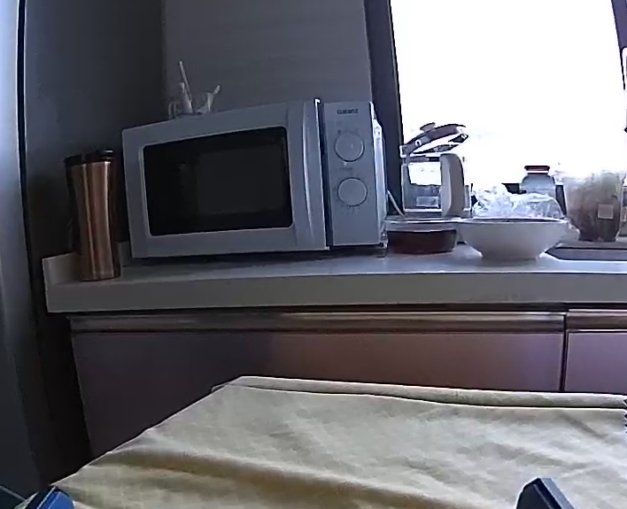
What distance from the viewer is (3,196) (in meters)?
0.70

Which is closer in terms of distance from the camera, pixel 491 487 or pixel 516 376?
pixel 491 487

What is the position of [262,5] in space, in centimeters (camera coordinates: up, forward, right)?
(60.8, 122.1, -11.6)

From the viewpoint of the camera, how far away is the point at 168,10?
1253mm

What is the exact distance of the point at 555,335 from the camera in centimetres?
64.1

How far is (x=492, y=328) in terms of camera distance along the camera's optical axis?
65.6 centimetres

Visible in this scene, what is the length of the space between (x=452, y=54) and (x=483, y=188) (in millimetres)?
374

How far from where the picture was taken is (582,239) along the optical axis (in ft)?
3.45

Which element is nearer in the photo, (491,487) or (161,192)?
(491,487)

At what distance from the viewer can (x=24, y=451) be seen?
70.6 cm

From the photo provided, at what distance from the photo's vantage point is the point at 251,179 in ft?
2.90

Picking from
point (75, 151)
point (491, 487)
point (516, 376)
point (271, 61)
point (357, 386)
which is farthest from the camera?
point (271, 61)

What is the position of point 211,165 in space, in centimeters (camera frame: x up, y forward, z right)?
(15.2, 90.5, -17.1)

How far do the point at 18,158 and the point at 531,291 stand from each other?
74.7cm

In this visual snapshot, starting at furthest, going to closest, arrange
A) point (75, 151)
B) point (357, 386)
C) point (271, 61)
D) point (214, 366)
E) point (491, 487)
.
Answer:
point (271, 61) > point (75, 151) > point (214, 366) > point (357, 386) > point (491, 487)

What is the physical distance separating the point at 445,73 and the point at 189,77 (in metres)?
0.62

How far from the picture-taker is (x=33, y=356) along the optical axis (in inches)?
29.11

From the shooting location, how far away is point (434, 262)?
77.0 cm

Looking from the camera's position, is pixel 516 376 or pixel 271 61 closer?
pixel 516 376

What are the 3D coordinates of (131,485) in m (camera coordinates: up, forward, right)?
(-0.152, 0.325, -0.122)

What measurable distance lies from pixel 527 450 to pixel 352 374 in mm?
361

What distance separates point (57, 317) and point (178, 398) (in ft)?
0.81

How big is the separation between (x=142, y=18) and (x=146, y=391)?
33.92 inches
